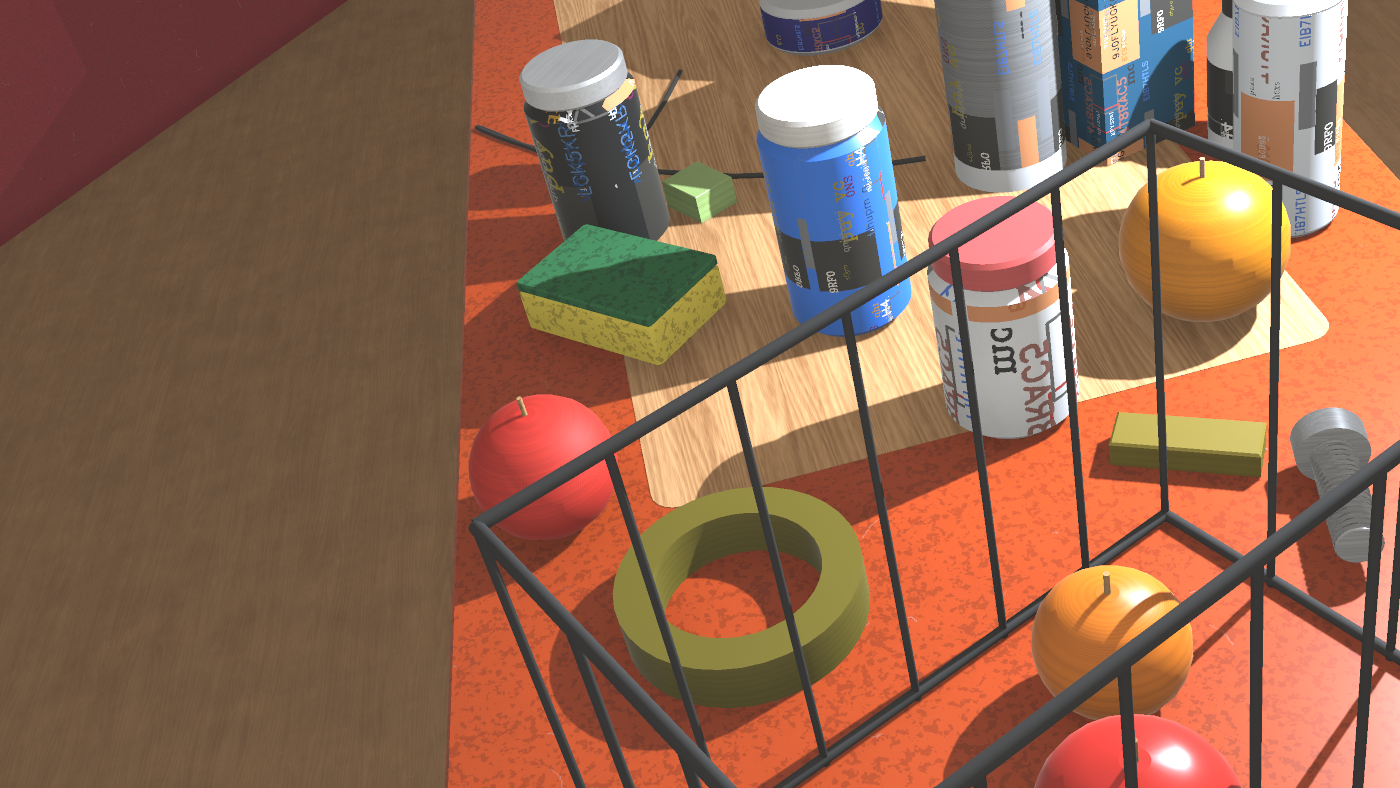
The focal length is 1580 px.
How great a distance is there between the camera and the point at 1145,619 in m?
0.59

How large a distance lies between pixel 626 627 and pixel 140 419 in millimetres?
1956

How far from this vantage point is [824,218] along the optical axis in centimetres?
79.5

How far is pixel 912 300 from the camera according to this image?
0.86 metres

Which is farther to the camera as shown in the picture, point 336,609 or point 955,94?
point 336,609

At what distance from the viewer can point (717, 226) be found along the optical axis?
96.2cm

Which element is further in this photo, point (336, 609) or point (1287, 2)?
point (336, 609)

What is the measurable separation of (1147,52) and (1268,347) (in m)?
0.21

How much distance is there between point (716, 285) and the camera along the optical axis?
0.88 m

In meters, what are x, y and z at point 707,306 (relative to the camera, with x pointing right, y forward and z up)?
(0.004, 0.880, 0.049)

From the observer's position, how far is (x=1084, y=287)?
0.84 meters

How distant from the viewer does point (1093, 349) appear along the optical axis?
0.80m

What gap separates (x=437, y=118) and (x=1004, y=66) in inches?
91.04

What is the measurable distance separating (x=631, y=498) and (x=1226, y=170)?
0.33 m

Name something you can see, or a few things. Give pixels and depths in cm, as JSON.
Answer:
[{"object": "jar", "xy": [832, 193], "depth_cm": 78.6}]

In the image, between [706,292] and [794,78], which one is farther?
[706,292]

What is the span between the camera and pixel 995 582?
642mm

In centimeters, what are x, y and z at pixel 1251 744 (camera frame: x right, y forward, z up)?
(15.6, 44.8, -9.9)
